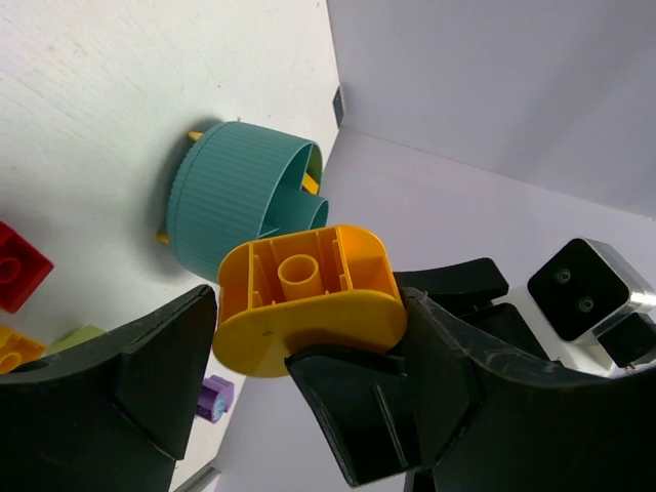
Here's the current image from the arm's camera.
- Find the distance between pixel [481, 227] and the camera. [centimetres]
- 79.5 centimetres from the camera.
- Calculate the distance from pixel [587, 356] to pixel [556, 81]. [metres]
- Roughly 0.454 metres.
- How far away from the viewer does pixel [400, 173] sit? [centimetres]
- Its depth is about 83.2 centimetres.
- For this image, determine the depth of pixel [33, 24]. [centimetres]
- Roughly 18.9 centimetres from the viewpoint.
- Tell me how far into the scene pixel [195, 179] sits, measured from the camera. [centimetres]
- Roughly 30.2 centimetres.
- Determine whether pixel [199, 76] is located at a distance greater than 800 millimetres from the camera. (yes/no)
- No
